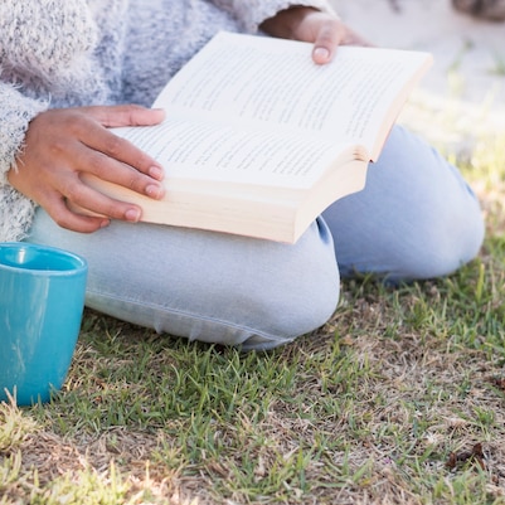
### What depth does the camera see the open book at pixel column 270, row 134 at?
107.5 centimetres

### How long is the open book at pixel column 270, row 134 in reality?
26.6 centimetres

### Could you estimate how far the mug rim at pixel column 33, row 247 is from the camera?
100.2 centimetres

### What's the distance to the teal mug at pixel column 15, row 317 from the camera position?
96.0 centimetres

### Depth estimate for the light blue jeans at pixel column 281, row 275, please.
105.5 centimetres

